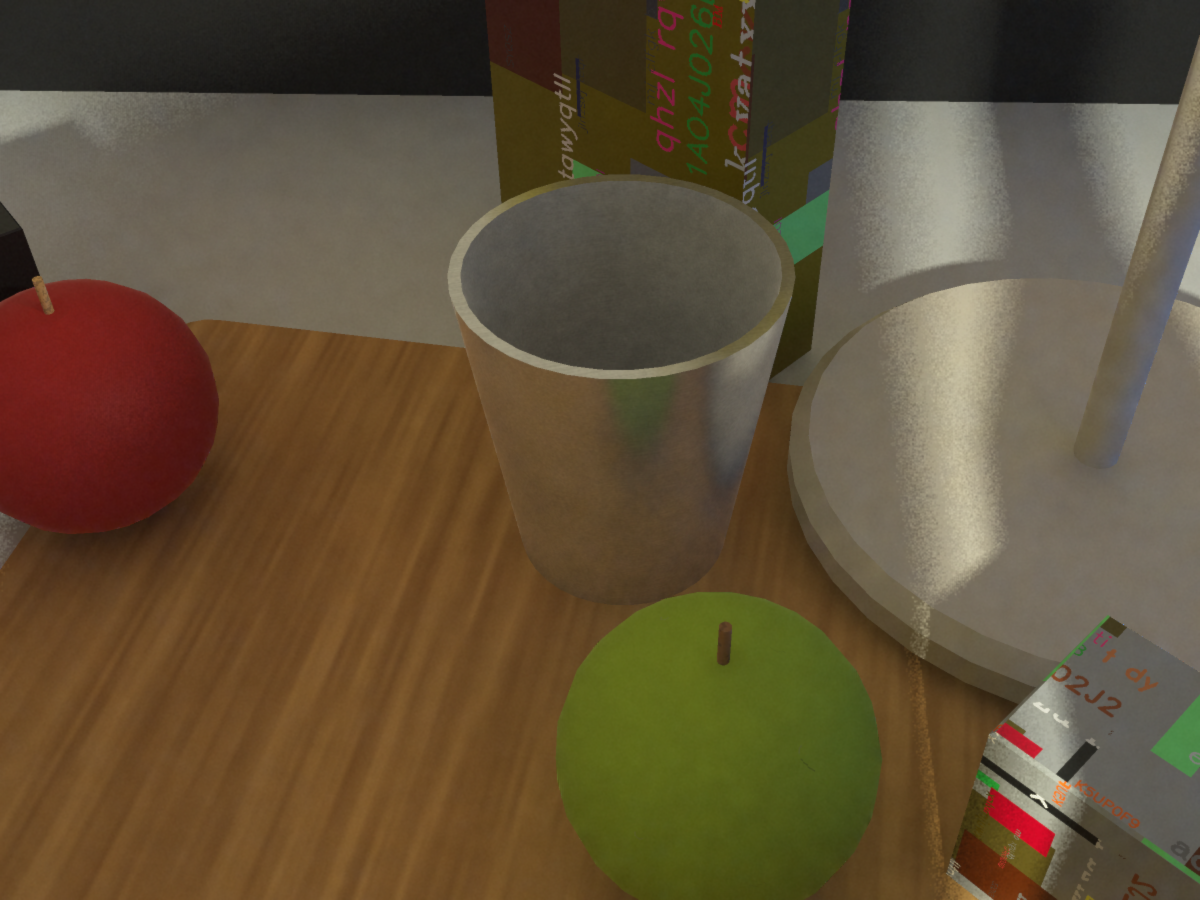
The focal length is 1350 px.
range to the spot at (545,383) (centimetres) = 29
range to the spot at (466,409) (centimetres) = 41
range to the cup at (622,440) (centimetres) = 30
range to the spot at (922,382) (centimetres) = 39
